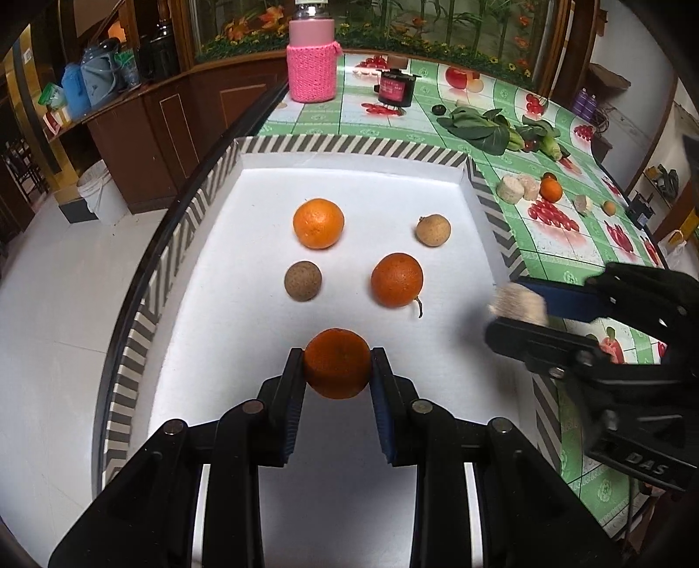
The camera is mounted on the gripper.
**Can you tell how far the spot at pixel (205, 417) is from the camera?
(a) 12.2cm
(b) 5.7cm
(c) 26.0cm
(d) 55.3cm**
(a)

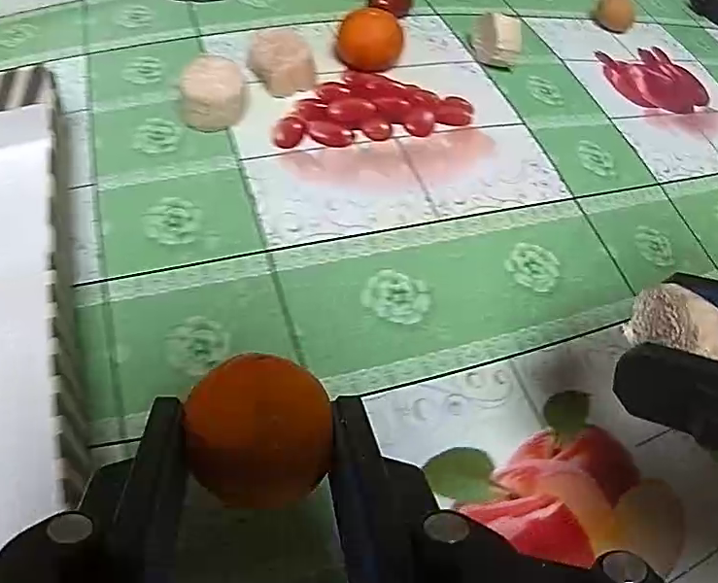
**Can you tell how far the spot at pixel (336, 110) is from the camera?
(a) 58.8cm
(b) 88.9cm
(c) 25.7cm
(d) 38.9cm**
(c)

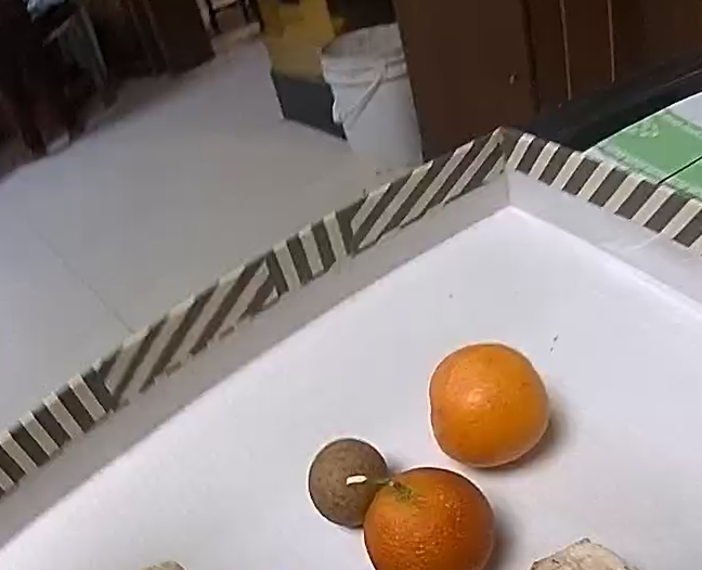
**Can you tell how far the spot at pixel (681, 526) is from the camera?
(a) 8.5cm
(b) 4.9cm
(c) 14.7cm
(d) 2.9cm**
(c)

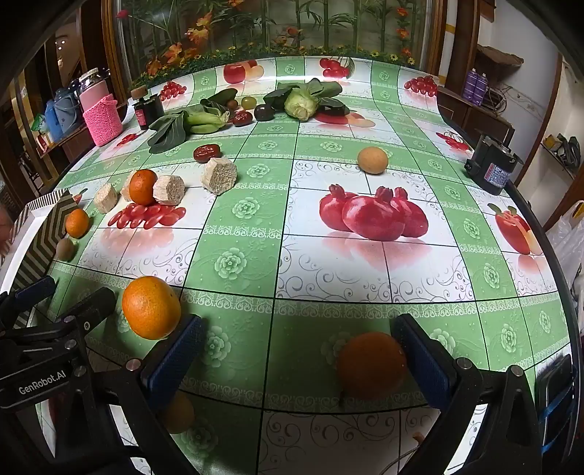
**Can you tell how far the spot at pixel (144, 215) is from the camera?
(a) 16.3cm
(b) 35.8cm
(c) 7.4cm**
(a)

